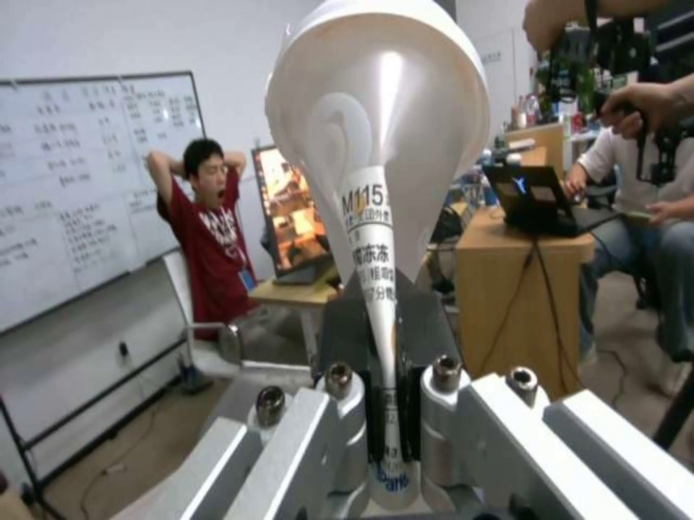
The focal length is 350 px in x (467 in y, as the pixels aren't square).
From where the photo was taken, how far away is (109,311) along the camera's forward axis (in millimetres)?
2237

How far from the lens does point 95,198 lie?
199.4cm

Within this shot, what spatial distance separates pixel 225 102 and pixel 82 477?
2.098 meters

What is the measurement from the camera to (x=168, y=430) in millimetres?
2234

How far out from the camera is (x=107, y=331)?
223.5 centimetres

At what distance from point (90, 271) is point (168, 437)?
2.881ft

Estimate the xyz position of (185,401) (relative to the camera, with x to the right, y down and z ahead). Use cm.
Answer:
(-113.1, 73.0, 246.0)

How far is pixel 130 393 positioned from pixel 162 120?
1396 millimetres

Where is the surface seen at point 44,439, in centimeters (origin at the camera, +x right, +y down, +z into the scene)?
(-172.7, 75.5, 199.0)

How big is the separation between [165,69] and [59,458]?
1.933 metres

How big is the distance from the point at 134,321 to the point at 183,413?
0.577 m

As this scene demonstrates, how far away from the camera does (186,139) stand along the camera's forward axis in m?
2.422

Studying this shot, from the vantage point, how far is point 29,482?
1.867 meters

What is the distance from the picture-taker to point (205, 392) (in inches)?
99.03

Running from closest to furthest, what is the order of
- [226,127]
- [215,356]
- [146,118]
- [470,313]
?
1. [470,313]
2. [215,356]
3. [146,118]
4. [226,127]

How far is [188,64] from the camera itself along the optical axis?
8.131 ft

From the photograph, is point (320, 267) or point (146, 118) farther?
point (146, 118)

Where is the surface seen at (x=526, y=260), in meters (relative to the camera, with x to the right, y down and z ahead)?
(0.660, -0.010, 1.276)

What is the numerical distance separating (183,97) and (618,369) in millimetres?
2938

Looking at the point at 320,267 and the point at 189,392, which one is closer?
the point at 320,267

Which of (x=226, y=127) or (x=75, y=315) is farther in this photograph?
(x=226, y=127)

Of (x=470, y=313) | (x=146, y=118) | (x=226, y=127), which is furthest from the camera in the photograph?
(x=226, y=127)

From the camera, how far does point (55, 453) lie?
2.043 metres
